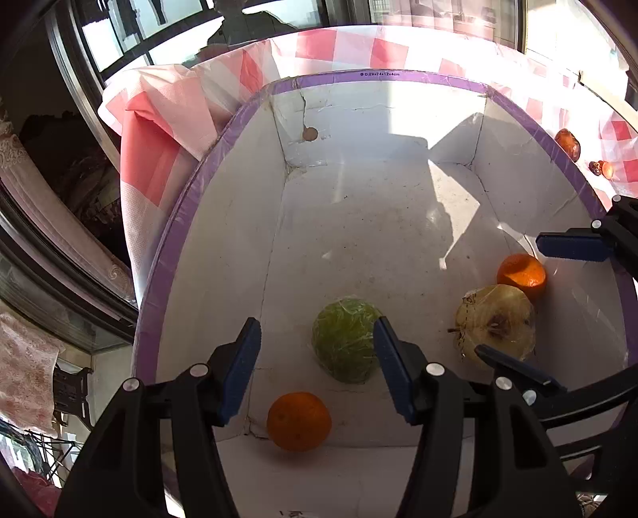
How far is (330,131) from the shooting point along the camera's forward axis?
0.25 m

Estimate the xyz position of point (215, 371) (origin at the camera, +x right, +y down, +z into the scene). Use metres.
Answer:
(-0.036, 0.038, 0.075)

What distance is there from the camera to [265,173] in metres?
0.22

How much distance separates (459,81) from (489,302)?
0.720 ft

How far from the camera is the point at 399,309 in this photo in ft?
0.61

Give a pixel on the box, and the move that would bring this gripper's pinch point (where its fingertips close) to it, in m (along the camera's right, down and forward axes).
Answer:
(398,77), offset (0.083, -0.225, 0.059)

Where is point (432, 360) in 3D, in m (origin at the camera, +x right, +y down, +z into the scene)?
(0.085, 0.073, 0.159)

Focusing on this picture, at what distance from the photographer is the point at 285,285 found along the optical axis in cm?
21.2

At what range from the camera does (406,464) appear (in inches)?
4.68

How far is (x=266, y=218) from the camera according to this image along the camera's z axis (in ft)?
0.74

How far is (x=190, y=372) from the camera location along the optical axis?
71 mm

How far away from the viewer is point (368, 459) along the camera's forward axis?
0.13 m

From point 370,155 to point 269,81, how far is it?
169 mm

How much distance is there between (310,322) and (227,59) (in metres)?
0.26

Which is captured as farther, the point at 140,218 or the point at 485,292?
the point at 485,292

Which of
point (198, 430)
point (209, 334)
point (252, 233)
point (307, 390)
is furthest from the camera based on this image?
point (252, 233)

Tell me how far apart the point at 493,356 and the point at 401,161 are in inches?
9.78

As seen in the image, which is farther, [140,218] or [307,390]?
[307,390]
